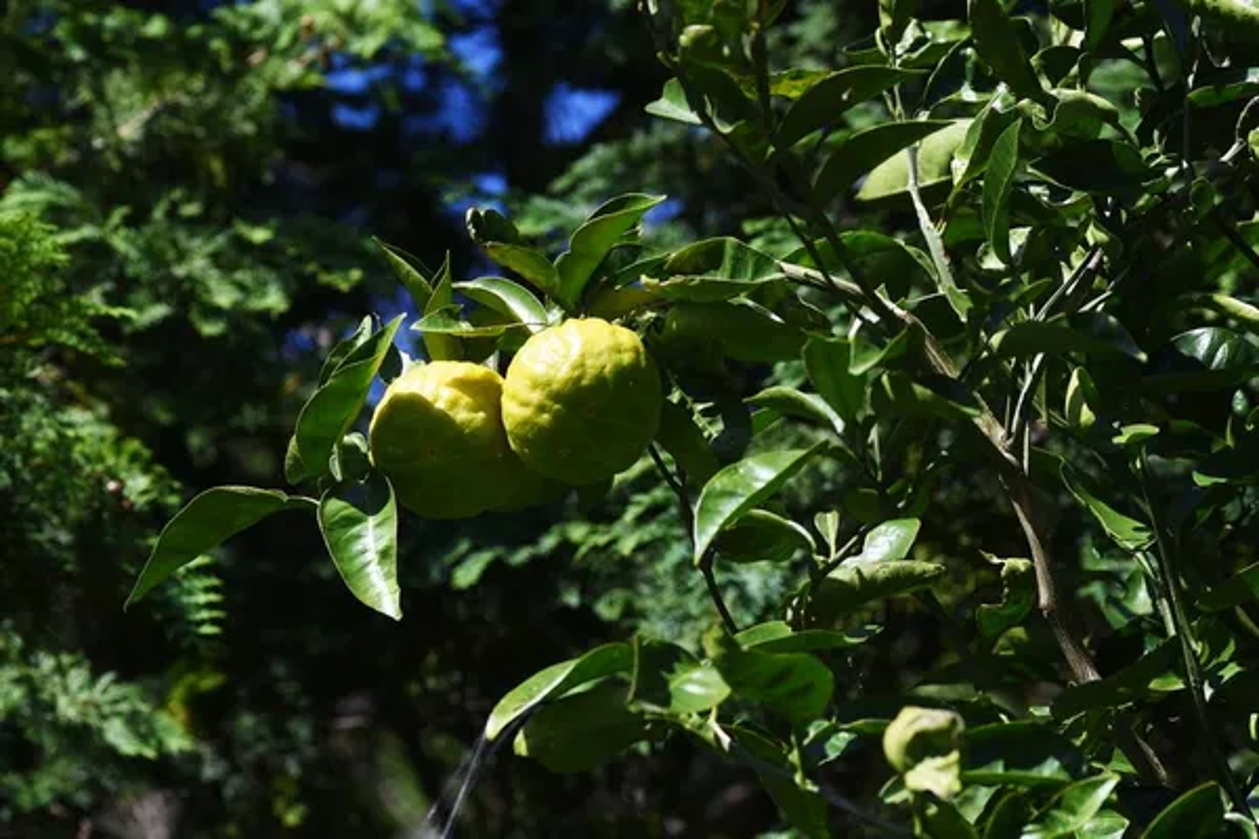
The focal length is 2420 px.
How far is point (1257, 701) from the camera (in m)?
1.091
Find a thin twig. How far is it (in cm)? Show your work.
Position in the image: (1188, 642)
Endpoints: (1142, 449), (1239, 810)
Size in pixels = sqrt((1239 - 1142)**2 + (810 - 449)**2) = 374 px
Real size ~ 16.3 cm
Depth = focal length * real size / size in pixels = 2420 * 16.3 / 374 = 105.5 cm
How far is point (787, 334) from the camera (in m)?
1.105
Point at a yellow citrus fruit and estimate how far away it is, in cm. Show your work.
Position in the image: (582, 401)
Endpoints: (548, 477), (613, 326)
Size in pixels = sqrt((613 - 548)**2 + (477 - 326)**2) = 164 px
Real size ~ 7.2 cm
Depth = focal length * real size / size in pixels = 2420 * 7.2 / 164 = 106.2 cm
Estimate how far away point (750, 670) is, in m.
0.943
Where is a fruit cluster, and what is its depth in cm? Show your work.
Position in the image: (519, 422)
Endpoints: (376, 464), (659, 380)
Size in pixels = sqrt((659 - 376)**2 + (464 - 380)**2) = 295 px
Real size ~ 13.0 cm
Depth = focal length * real size / size in pixels = 2420 * 13.0 / 295 = 106.6 cm
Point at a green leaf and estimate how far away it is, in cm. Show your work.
Position in the image: (208, 529)
Endpoints: (122, 607), (305, 498)
Size in pixels = sqrt((305 - 122)**2 + (607 - 498)**2) = 213 px
Real size ~ 9.2 cm
Depth = focal length * real size / size in pixels = 2420 * 9.2 / 213 = 104.5 cm
